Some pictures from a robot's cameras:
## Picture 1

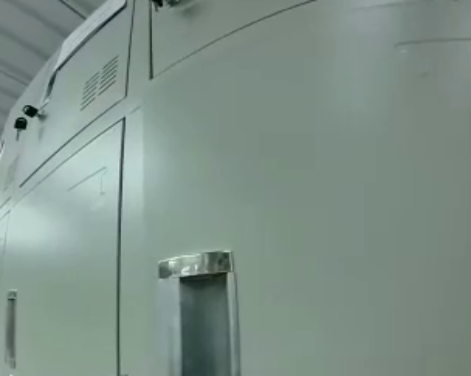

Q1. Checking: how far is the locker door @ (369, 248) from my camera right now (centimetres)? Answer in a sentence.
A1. The z-distance from the camera to the locker door @ (369, 248) is 10.0 cm.

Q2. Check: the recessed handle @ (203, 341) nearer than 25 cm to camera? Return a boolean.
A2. true

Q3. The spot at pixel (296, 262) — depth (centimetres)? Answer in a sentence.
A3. The camera is separated from the spot at pixel (296, 262) by 10.7 cm.

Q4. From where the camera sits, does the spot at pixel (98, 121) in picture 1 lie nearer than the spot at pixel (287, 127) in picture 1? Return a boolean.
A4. false

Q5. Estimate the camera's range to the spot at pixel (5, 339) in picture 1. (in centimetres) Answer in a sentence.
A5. The range from the camera to the spot at pixel (5, 339) in picture 1 is 16.7 cm.

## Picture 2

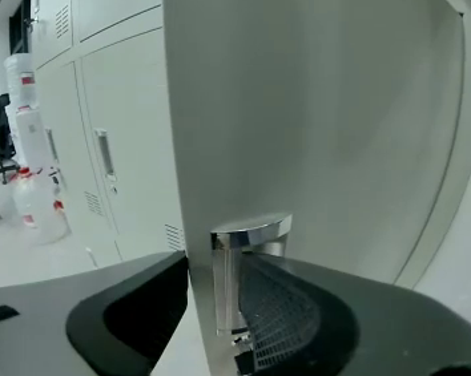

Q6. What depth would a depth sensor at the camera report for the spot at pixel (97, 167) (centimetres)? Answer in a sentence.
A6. Measured from the camera, the spot at pixel (97, 167) is 38.0 cm away.

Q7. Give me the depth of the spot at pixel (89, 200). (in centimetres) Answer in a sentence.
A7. Seen from the camera, the spot at pixel (89, 200) lies at a depth of 46.0 cm.

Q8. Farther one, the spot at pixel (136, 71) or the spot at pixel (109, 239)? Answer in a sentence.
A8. In this photo, of the spot at pixel (136, 71) and the spot at pixel (109, 239), the more distant one is the spot at pixel (109, 239).

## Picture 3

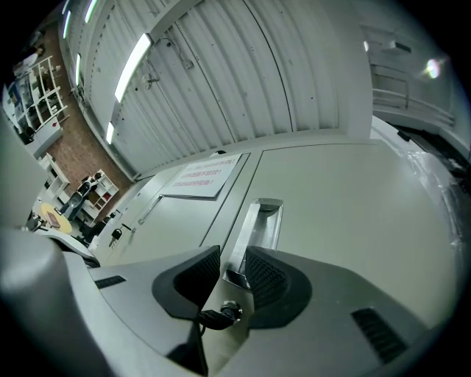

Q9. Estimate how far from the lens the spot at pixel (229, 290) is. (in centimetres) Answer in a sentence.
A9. The distance between the lens and the spot at pixel (229, 290) is 8.4 cm.

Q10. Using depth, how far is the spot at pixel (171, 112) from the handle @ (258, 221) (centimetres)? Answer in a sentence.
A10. The straight-line distance between the spot at pixel (171, 112) and the handle @ (258, 221) is 202.4 cm.

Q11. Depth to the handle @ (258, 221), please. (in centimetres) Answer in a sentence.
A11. In this image, the depth of the handle @ (258, 221) is roughly 12.9 cm.

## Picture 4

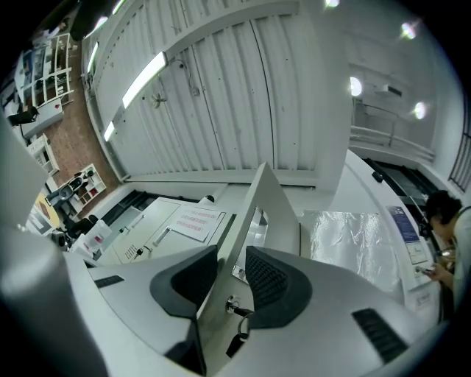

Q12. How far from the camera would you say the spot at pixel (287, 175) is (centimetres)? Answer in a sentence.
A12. Looking through the camera, the spot at pixel (287, 175) is about 128.6 cm away.

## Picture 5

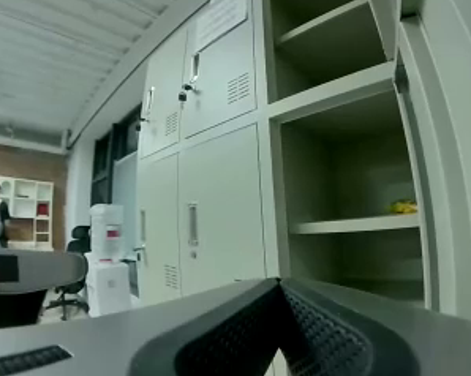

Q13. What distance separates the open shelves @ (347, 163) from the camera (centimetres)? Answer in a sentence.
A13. The open shelves @ (347, 163) appear at a camera distance of 72.2 cm.

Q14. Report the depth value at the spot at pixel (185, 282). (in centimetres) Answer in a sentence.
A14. The distance between the lens and the spot at pixel (185, 282) is 62.5 cm.

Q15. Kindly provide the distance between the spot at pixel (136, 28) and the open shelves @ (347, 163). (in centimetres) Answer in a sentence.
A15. distance from the spot at pixel (136, 28) to the open shelves @ (347, 163) is roughly 233.0 cm

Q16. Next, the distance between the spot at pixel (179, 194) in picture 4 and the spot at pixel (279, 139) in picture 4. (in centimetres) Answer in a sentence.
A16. The 3D distance between the spot at pixel (179, 194) in picture 4 and the spot at pixel (279, 139) in picture 4 comes to 200.9 cm.

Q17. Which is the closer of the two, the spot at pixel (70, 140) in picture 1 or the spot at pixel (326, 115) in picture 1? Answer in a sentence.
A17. For the spot at pixel (70, 140) in picture 1 versus the spot at pixel (326, 115) in picture 1, closer to the camera is the spot at pixel (326, 115) in picture 1.

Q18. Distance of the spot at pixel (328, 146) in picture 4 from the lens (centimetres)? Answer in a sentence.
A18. The depth of the spot at pixel (328, 146) in picture 4 is 82.1 cm.

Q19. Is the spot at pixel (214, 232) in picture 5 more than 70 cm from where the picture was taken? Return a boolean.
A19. false

